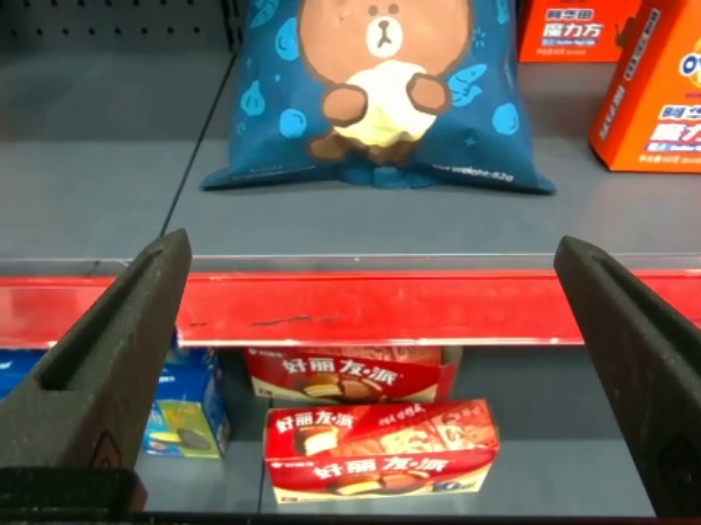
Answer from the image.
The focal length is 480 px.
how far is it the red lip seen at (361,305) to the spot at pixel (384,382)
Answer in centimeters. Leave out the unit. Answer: 35.9
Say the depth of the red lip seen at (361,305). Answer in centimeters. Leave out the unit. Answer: 24.9
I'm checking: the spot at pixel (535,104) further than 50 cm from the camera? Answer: No.
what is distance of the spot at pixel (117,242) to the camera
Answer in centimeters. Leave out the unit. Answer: 25.6
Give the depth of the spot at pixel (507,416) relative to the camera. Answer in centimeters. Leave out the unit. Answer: 62.0
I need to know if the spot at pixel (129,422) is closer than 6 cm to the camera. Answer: No.
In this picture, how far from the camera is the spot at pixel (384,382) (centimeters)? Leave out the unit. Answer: 58.4
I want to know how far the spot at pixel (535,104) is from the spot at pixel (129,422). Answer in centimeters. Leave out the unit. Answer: 37.1
